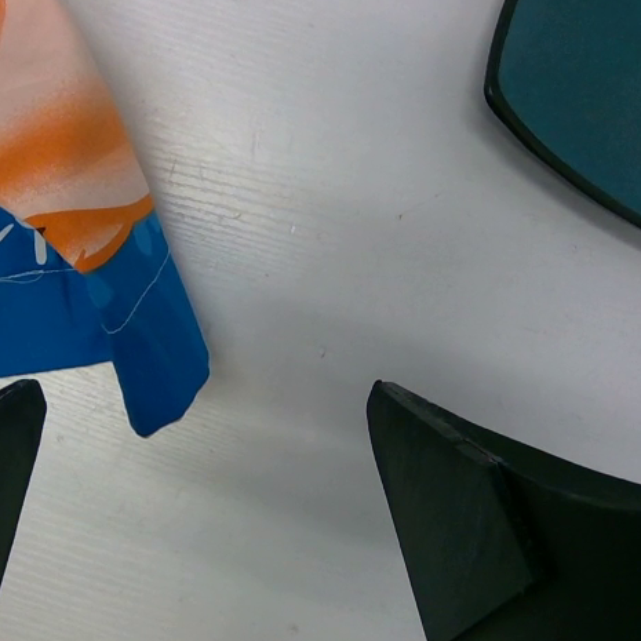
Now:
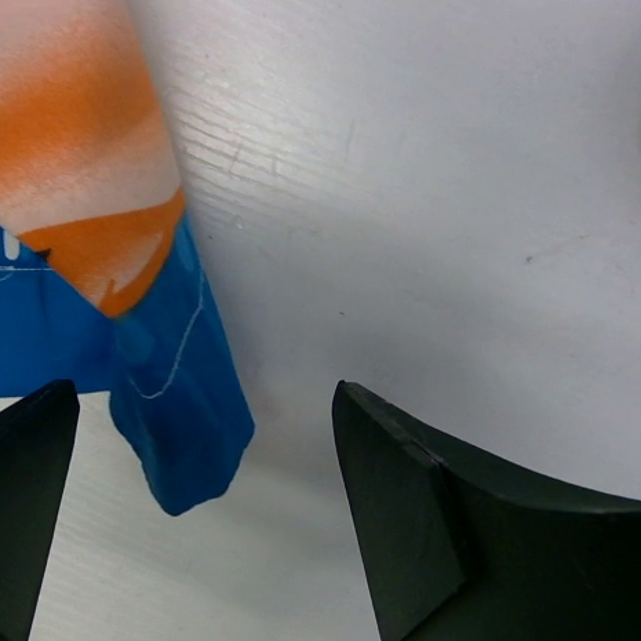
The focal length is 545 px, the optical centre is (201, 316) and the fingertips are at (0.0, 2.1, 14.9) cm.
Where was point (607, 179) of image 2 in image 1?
[446, 150]
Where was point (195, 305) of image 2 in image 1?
[151, 278]
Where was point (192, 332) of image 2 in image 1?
[147, 295]
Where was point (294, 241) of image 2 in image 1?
[224, 226]
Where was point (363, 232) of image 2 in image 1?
[272, 212]
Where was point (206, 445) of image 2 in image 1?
[160, 377]
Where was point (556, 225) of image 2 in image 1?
[415, 188]
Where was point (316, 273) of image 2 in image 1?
[243, 247]
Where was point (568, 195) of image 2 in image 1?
[420, 165]
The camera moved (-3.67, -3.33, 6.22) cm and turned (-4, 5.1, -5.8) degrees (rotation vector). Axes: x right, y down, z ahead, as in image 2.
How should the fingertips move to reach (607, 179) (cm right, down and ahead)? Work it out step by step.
Match in image 1: (446, 150)
Lens distortion: small
Without the rotation = (446, 150) rotated by (4, -5.1, 5.8) degrees = (411, 138)
Parallax in x = 411 - 607 = -196 px
Pixels from centre = 411 - 201 = 210 px
Depth = (focal length * move right - pixels from centre * move ahead) / parallax = (545 * (-3.67) - 210 * 6.22) / (-196) = (-2000.15 - 1306.2) / (-196) = -3306.35 / (-196) = 16.9 cm
Right of the camera ~ 12.8 cm
Down from the camera ~ -4.3 cm
Offset = (right, down, depth) - fingertips = (12.8, -4.3, 16.9) - (0.0, 2.1, 14.9) = (12.8, -6.4, 2.0) cm
Between the fingers? no
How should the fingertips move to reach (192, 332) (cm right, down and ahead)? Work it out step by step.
Match in image 1: (147, 295)
Lens distortion: small
Without the rotation = (147, 295) rotated by (4, -5.1, 5.8) degrees = (101, 248)
Parallax in x = 101 - 192 = -91 px
Pixels from centre = 101 - 201 = -100 px
Depth = (focal length * move right - pixels from centre * move ahead) / parallax = (545 * (-3.67) - (-100) * 6.22) / (-91) = (-2000.15 - (-622)) / (-91) = -1378.15 / (-91) = 15.1 cm
Right of the camera = (x - centre x) * depth / focal length = (192 - 201) * 15.1 / 545 = -0.2 cm
Down from the camera = (y - centre y) * depth / focal length = (332 - 316) * 15.1 / 545 = 0.4 cm
Offset = (right, down, depth) - fingertips = (-0.2, 0.4, 15.1) - (0.0, 2.1, 14.9) = (-0.2, -1.7, 0.2) cm
Between the fingers? maybe
